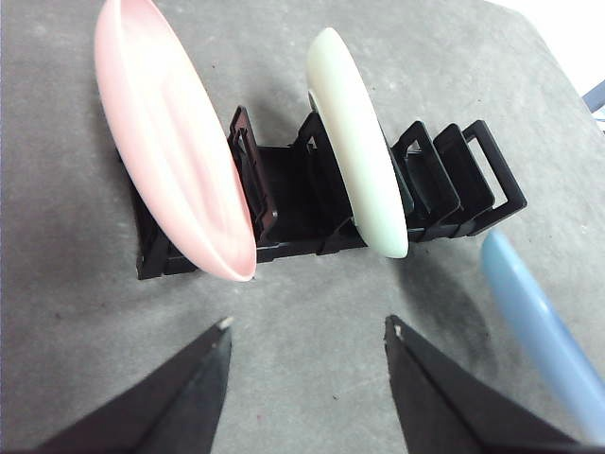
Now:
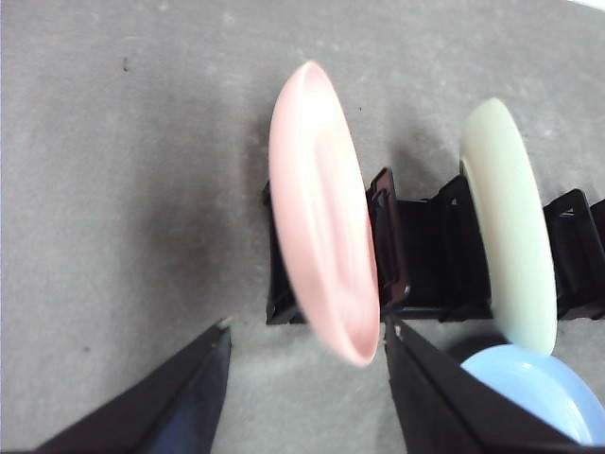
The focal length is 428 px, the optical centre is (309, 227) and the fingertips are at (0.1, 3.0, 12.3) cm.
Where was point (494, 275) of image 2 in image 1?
[351, 194]
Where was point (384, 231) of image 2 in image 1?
[249, 173]
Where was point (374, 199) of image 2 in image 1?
[235, 142]
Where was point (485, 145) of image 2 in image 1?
[325, 70]
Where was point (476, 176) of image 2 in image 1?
[322, 103]
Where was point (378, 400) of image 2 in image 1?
[268, 334]
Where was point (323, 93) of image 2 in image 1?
[159, 30]
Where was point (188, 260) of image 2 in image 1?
[36, 224]
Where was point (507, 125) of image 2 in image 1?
[341, 49]
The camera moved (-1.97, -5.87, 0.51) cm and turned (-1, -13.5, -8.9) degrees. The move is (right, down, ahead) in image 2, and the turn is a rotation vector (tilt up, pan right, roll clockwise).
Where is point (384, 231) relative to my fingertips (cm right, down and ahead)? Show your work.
In image 1: (249, 173)
Lens distortion: small
Corrected for the turn = (249, 173) rotated by (1, 13.5, 8.9) degrees = (360, 165)
Parallax in y = 165 - 231 = -66 px
Pixels from centre = 165 - 227 = -62 px
Depth = (focal length × move down - pixels from centre × move ahead) / parallax = (428 × (-5.87) - (-62) × 0.51) / (-66) = (-2512.36 - (-31.62)) / (-66) = -2480.74 / (-66) = 37.6 cm
Right of the camera = (x - centre x) × depth / focal length = (384 - 309) × 37.6 / 428 = 6.6 cm
Down from the camera = (y - centre y) × depth / focal length = (231 - 227) × 37.6 / 428 = 0.4 cm
Offset = (right, down, depth) - fingertips = (6.6, 0.4, 37.6) - (0.1, 3.0, 12.3) = (6.5, -2.6, 25.3) cm
Is that point where the fingertips would close? no
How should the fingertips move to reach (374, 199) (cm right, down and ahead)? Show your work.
In image 1: (235, 142)
Lens distortion: small
Corrected for the turn = (235, 142) rotated by (1, 13.5, 8.9) degrees = (351, 132)
Parallax in y = 132 - 199 = -67 px
Pixels from centre = 132 - 227 = -95 px
Depth = (focal length × move down - pixels from centre × move ahead) / parallax = (428 × (-5.87) - (-95) × 0.51) / (-67) = (-2512.36 - (-48.45)) / (-67) = -2463.91 / (-67) = 36.8 cm
Right of the camera = (x - centre x) × depth / focal length = (374 - 309) × 36.8 / 428 = 5.6 cm
Down from the camera = (y - centre y) × depth / focal length = (199 - 227) × 36.8 / 428 = -2.4 cm
Offset = (right, down, depth) - fingertips = (5.6, -2.4, 36.8) - (0.1, 3.0, 12.3) = (5.5, -5.4, 24.5) cm
Is that point where the fingertips would close? no
